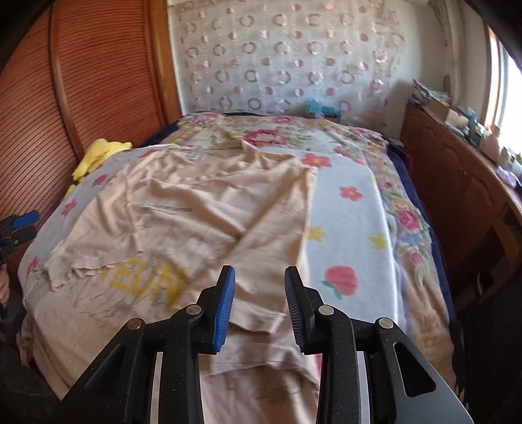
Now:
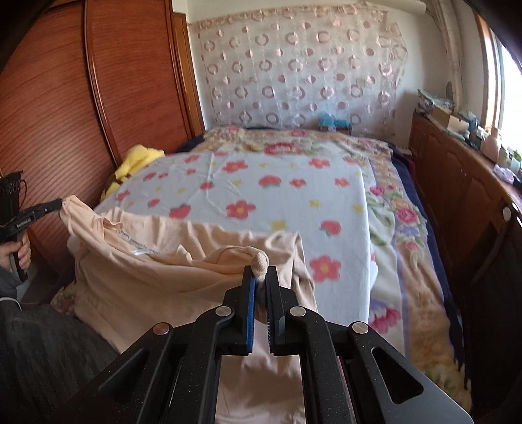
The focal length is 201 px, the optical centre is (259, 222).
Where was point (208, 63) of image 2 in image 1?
[188, 46]
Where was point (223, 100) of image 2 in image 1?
[202, 85]
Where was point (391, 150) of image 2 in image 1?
[386, 141]
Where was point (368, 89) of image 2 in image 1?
[359, 75]
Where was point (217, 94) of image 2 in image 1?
[196, 78]
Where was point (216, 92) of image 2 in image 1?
[195, 76]
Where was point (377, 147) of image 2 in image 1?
[370, 137]
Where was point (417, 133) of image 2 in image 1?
[410, 125]
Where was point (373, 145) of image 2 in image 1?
[365, 136]
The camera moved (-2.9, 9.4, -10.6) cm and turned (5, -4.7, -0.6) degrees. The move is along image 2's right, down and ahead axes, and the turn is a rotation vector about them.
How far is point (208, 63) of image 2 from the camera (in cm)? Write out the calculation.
Match in image 1: (188, 46)
Lens distortion: too large to triangulate
Estimated depth ~ 172.0 cm
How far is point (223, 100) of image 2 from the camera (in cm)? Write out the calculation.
Match in image 1: (202, 85)
Lens distortion: too large to triangulate
Estimated depth ~ 202.6 cm
